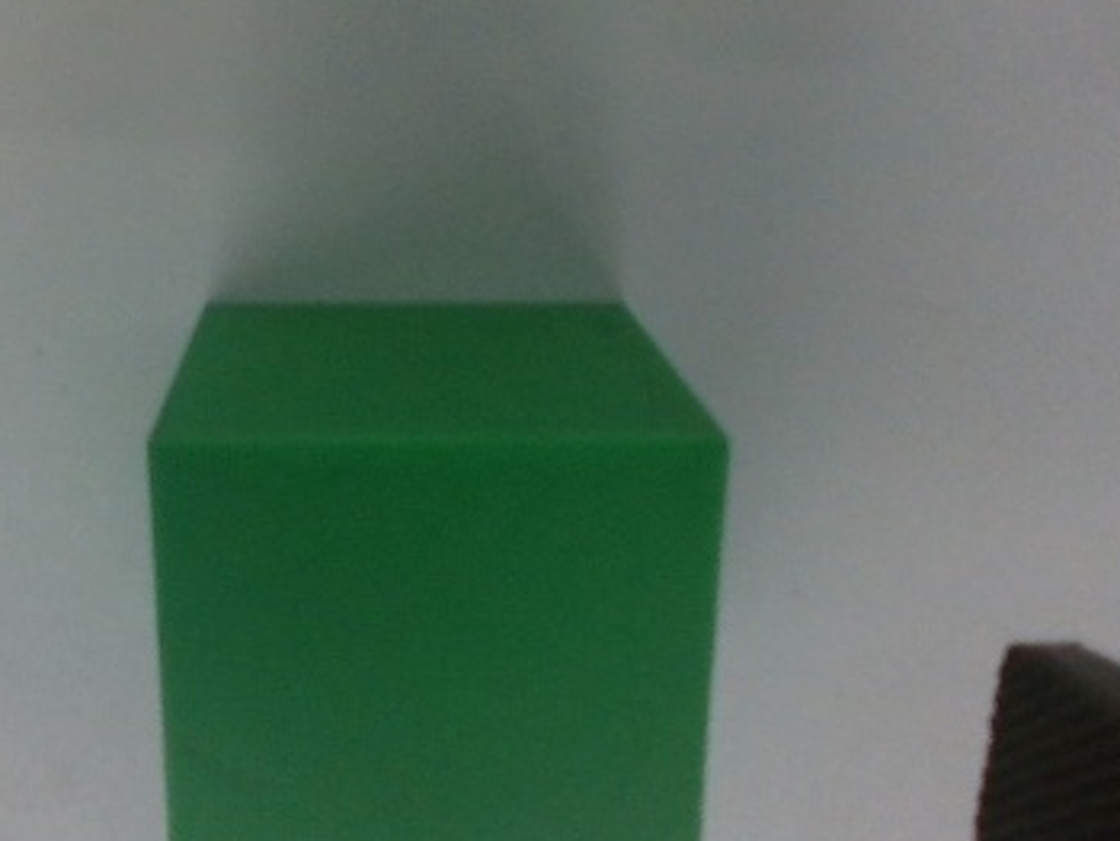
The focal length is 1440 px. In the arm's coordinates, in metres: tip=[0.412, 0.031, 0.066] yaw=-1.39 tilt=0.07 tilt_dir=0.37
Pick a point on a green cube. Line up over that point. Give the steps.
Green cube: at (440, 621)
Spot straight below the gripper: (405, 693)
Offset right in the image ≈ 0.003 m
Offset up in the image ≈ 0.007 m
Image right, in the arm's axes = (cos(yaw), sin(yaw)) = (cos(-1.39), sin(-1.39)) = (0.180, -0.984)
Image up, in the arm's axes = (-sin(yaw), cos(yaw)) = (0.984, 0.180)
Move = offset right · image right + offset up · image up = 0.003 · (0.180, -0.984) + 0.007 · (0.984, 0.180) = (0.007, -0.002) m
Goal = tip + move = (0.412, 0.031) + (0.007, -0.002) = (0.419, 0.029) m
Length of the move = √(0.007² + (-0.002)²) = 0.007 m
Lined up before moving (within 0.02 m)? 0.007 < 0.02, so yes
